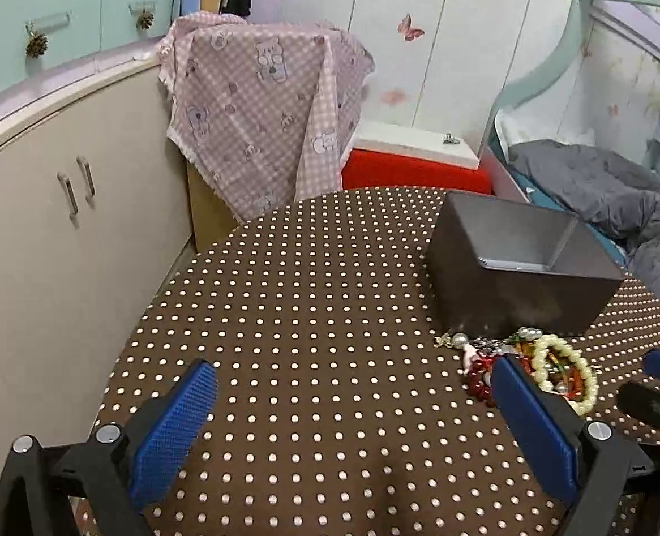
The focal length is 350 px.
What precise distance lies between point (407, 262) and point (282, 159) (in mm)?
762

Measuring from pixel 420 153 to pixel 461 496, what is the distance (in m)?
1.391

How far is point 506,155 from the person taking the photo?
132.7 centimetres

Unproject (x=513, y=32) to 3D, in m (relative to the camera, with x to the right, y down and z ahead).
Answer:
(0.830, -1.095, 1.181)

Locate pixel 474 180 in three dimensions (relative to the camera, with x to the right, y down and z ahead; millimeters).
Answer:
(609, -372, 1370)

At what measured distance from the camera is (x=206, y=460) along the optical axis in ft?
0.493

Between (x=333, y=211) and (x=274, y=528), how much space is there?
0.890 feet

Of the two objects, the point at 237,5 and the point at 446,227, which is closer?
the point at 446,227

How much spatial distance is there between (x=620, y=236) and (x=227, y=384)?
4.316 feet

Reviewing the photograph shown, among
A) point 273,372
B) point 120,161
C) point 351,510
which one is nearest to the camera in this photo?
point 351,510

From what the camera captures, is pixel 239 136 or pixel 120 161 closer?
pixel 120 161

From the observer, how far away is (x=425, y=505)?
0.143 meters

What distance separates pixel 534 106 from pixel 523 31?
391 mm

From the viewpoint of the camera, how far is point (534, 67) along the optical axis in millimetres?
1268

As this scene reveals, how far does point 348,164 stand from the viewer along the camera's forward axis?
137.5cm

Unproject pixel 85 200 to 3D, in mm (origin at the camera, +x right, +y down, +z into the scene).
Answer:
(-521, -140, 601)

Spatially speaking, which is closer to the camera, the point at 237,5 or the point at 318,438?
the point at 318,438

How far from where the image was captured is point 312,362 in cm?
20.6

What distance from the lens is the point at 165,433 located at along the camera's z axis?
7.5 centimetres

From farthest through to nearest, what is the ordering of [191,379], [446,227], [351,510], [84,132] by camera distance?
[84,132], [446,227], [351,510], [191,379]

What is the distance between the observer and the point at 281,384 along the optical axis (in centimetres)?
19.3

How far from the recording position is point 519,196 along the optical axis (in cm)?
118.5
